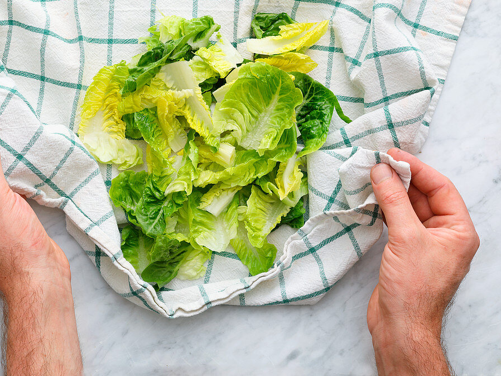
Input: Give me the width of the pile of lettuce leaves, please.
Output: 282 millimeters
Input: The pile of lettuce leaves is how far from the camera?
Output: 653 millimeters
